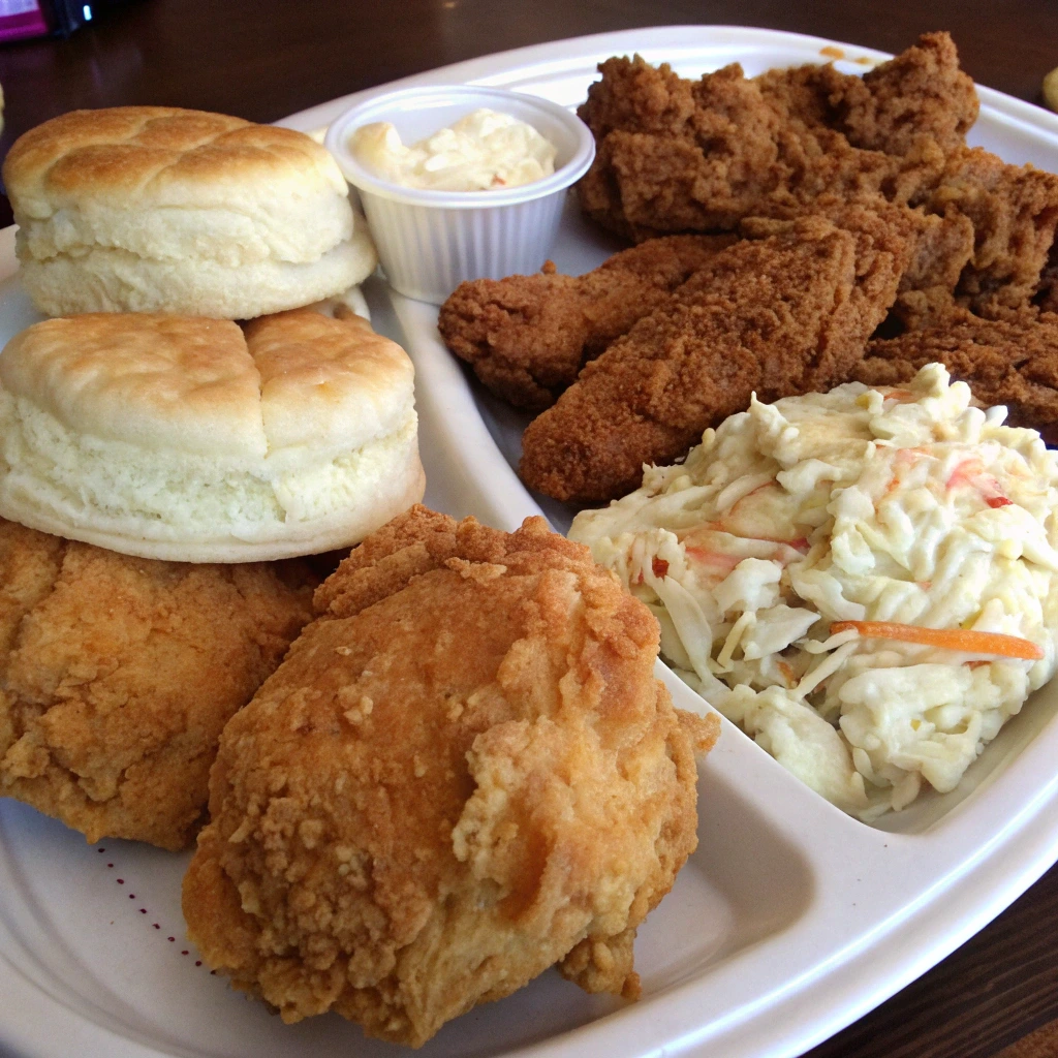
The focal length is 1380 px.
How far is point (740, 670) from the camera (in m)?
0.272
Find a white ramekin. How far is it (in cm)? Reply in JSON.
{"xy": [460, 218], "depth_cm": 36.0}
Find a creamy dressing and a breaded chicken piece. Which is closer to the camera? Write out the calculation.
Creamy dressing: at (457, 153), depth ≈ 37.0 cm
Breaded chicken piece: at (445, 786), depth ≈ 21.5 cm
Depths: 21.5 < 37.0
Closer to the camera: breaded chicken piece
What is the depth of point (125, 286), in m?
0.296
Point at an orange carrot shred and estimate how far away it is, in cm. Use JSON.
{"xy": [944, 638], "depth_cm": 26.1}
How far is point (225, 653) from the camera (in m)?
0.256
